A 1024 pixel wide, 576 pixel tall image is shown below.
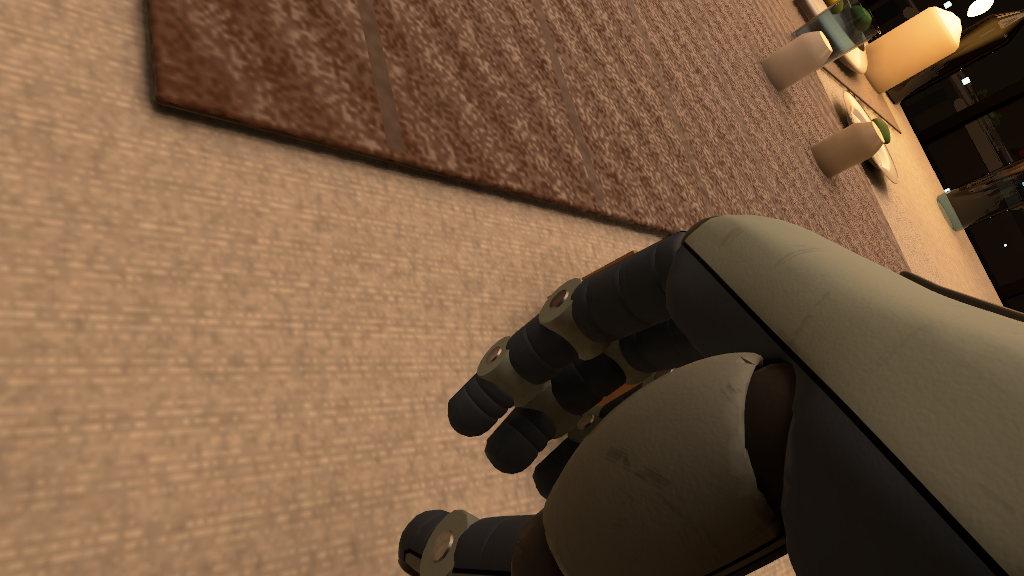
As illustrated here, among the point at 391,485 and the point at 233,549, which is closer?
the point at 233,549

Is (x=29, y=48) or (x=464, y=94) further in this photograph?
(x=464, y=94)

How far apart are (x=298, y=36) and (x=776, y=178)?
562mm

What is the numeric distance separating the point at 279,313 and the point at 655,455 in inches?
7.74

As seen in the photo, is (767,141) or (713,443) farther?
(767,141)

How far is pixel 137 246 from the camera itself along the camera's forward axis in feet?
0.727

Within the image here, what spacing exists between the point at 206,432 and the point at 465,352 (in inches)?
4.75

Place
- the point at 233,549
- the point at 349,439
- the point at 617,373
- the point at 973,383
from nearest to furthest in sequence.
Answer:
the point at 973,383 → the point at 617,373 → the point at 233,549 → the point at 349,439

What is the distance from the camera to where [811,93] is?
102.5cm

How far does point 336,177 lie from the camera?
295 mm

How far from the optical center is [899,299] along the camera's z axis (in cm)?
7.6

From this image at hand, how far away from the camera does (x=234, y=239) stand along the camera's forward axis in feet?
0.812

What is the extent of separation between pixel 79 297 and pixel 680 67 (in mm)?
573

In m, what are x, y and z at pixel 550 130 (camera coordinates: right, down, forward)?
(0.024, -0.098, 0.426)

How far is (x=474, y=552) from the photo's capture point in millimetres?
110

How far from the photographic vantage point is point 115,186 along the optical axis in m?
0.225

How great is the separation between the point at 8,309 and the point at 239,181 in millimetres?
92

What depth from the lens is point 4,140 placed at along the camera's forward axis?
20.6cm

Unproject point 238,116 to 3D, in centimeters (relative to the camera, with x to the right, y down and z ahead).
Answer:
(-10.5, -6.6, 26.2)

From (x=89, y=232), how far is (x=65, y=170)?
22mm

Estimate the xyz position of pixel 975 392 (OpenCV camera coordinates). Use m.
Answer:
(0.041, 0.009, 0.060)

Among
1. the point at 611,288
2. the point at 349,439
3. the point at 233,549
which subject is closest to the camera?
the point at 611,288

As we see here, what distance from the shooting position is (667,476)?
0.259 ft
